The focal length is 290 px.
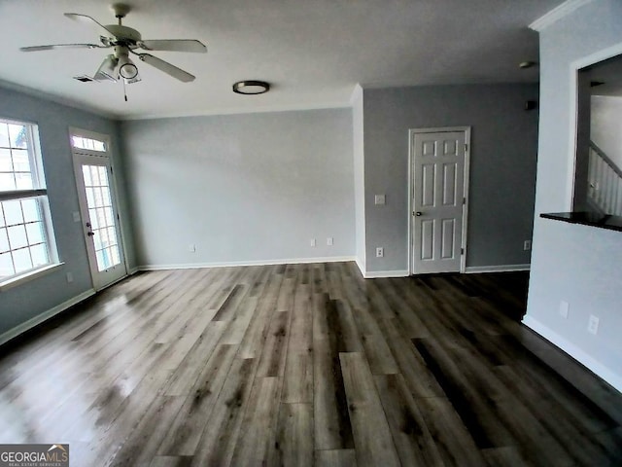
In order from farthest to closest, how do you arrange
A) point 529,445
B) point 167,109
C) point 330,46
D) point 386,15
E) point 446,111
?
1. point 167,109
2. point 446,111
3. point 330,46
4. point 386,15
5. point 529,445

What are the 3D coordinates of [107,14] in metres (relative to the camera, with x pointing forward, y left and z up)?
(2.01, 1.42, 1.53)

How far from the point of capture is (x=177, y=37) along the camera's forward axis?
7.73 feet

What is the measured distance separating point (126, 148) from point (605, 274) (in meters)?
6.22

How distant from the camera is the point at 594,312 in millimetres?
2090

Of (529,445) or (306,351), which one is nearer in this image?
(529,445)

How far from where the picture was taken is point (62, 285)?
3664mm

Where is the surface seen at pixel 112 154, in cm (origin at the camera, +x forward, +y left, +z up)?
(471, 325, 130)

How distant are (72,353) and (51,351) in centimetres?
25

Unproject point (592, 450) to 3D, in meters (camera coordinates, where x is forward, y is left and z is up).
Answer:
(1.48, -1.45, -1.12)

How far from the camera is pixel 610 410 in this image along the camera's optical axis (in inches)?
68.3

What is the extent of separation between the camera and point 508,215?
4.16m

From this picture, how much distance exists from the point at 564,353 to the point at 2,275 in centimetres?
532

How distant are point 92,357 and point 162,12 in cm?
282

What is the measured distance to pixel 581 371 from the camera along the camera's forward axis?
6.86 ft

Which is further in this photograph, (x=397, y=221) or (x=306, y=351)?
(x=397, y=221)

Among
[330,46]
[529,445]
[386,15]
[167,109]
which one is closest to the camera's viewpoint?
[529,445]

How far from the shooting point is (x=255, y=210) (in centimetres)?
507

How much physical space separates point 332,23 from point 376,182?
2.17m

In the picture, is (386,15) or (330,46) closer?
(386,15)

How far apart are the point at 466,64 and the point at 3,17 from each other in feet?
13.4

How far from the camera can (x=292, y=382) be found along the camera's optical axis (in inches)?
82.7

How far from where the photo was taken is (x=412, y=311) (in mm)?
3148
